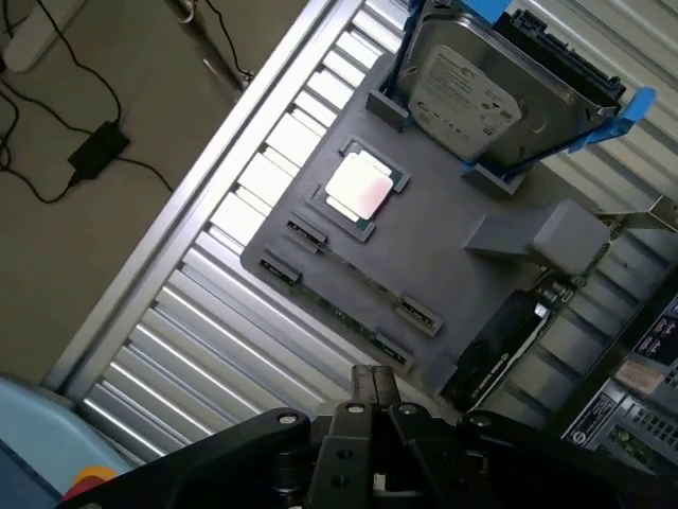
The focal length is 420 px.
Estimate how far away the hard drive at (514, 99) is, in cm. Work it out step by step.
Physical size ~ 9.9 cm
Edges: (417, 26), (570, 142)
Apparent size = sqrt((570 - 417)**2 + (142 - 26)**2) = 192 px
Distance = focal length * physical size / apparent size = 420 * 9.9 / 192 = 21.7 cm
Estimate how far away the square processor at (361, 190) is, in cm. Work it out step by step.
Physical size ~ 4.3 cm
Edges: (335, 172), (381, 203)
Apparent size = sqrt((381 - 335)**2 + (203 - 172)**2) = 55 px
Distance = focal length * physical size / apparent size = 420 * 4.3 / 55 = 32.8 cm
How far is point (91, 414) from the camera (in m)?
0.355
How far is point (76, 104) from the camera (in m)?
1.179
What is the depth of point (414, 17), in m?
0.207
